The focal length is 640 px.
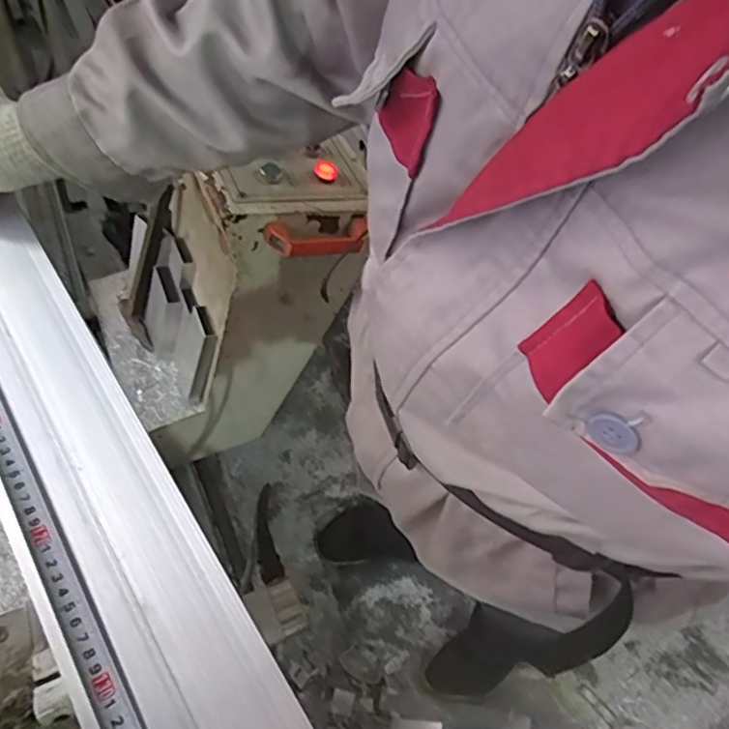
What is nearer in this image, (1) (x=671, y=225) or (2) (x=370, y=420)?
(1) (x=671, y=225)

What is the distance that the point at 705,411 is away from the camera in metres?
0.20

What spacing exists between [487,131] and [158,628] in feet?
1.02

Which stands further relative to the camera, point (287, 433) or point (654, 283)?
point (287, 433)

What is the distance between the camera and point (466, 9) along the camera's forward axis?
0.24 meters

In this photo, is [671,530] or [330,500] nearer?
[671,530]

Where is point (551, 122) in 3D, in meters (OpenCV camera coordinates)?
(0.059, -0.076, 0.200)

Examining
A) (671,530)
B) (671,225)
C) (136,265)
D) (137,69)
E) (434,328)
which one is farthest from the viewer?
(136,265)

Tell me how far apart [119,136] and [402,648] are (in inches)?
41.58

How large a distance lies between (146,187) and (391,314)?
0.34 metres

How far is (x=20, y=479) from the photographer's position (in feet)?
1.34

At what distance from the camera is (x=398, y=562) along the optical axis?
4.309ft

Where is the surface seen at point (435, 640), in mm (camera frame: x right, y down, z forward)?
(137, 533, 1229)

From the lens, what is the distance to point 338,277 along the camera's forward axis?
92.1 cm

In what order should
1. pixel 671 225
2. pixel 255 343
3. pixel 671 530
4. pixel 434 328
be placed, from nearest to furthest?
pixel 671 225 → pixel 671 530 → pixel 434 328 → pixel 255 343

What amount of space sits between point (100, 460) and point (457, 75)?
1.060 feet

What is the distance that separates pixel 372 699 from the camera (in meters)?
1.15

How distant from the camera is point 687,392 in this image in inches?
7.83

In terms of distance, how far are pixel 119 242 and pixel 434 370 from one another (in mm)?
1391

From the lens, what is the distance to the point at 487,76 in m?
0.23

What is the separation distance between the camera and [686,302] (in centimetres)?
19.4

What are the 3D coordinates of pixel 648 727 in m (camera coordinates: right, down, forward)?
(0.506, 0.647, 1.134)

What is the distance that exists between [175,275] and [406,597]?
77.3cm
